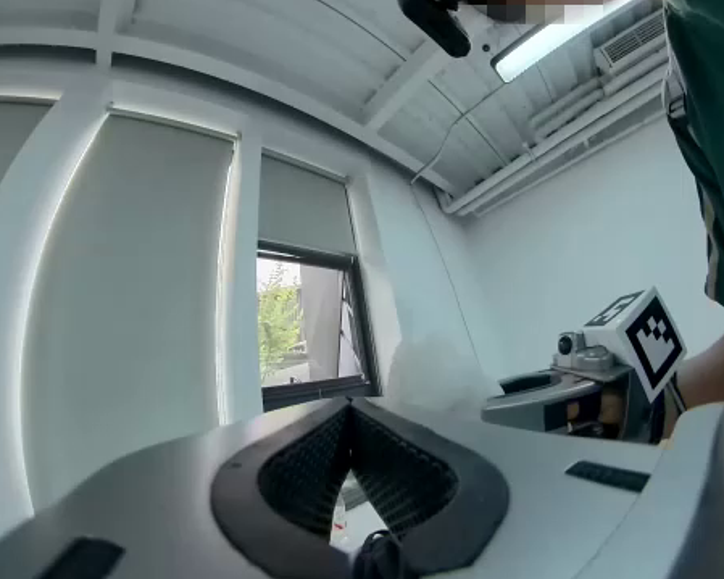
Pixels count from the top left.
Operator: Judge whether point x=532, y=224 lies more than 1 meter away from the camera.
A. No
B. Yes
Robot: B.
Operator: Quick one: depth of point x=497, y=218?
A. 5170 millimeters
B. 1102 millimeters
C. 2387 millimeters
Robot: C.
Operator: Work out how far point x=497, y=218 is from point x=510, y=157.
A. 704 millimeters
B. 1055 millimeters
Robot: A.
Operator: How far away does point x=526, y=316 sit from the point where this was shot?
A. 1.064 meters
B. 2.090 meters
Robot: B.
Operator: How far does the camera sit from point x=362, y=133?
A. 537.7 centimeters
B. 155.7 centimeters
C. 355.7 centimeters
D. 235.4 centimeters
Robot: B.
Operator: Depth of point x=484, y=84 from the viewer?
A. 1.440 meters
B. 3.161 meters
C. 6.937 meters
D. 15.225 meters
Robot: A.
